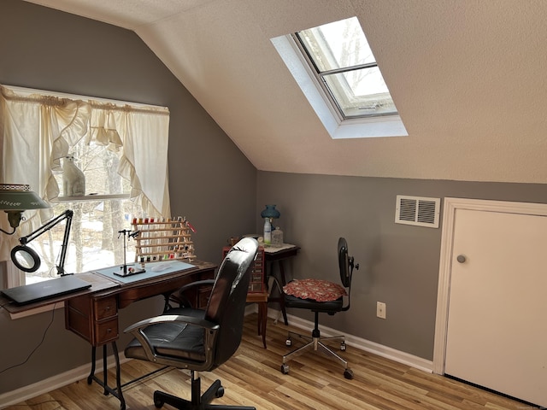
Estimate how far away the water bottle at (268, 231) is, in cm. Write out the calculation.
Opposite edges: (267, 217), (267, 244)
Real size ~ 23.1 cm
Apparent size = 244 - 217 = 27 px
Focal length ~ 430 px
Distance from the camera = focal length * real size / apparent size = 430 * 23.1 / 27 = 367.9 cm
